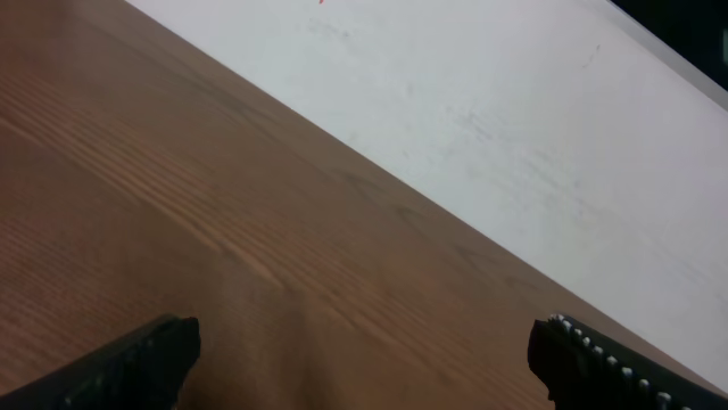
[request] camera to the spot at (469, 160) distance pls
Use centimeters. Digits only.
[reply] 59.8
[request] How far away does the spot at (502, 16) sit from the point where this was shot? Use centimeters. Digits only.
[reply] 51.2
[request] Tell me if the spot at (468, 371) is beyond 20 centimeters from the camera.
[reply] yep
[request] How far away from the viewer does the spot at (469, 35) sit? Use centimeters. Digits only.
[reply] 52.7
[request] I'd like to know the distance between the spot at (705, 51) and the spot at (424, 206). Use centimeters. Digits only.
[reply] 45.3
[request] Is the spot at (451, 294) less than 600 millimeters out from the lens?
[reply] yep
